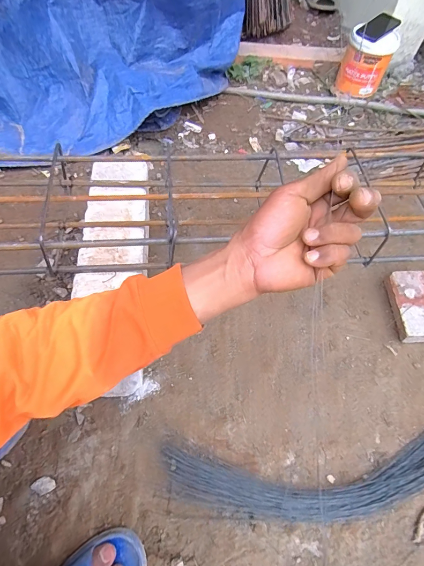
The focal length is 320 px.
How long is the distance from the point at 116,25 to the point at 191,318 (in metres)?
0.97

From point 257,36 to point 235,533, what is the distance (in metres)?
1.51

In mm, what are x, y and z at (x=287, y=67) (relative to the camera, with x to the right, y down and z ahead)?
(271, -778, 1143)

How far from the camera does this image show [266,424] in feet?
1.96

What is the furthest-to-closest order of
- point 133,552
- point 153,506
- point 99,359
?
point 153,506
point 133,552
point 99,359

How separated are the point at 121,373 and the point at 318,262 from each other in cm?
19.4

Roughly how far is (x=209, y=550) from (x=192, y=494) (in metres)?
0.08

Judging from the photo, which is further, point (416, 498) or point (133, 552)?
point (416, 498)

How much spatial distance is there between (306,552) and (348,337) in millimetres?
382

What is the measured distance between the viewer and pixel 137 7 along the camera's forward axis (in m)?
0.85

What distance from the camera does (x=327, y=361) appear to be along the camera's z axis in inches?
25.97

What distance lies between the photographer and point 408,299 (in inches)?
27.53

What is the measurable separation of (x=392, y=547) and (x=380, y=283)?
1.631 feet

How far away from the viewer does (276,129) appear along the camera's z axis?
1.02 m

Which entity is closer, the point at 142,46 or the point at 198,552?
the point at 198,552

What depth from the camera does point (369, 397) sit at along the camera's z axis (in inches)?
24.80

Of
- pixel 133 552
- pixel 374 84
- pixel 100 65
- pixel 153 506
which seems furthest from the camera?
pixel 374 84

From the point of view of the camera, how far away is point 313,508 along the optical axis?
0.52 meters

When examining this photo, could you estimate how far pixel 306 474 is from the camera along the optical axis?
0.56 meters

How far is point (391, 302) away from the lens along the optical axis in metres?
0.74

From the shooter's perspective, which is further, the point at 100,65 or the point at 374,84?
the point at 374,84

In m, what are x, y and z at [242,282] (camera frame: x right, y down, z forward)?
(0.027, -0.001, 0.280)

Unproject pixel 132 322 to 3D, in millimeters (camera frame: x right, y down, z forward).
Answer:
(-67, 34, 278)
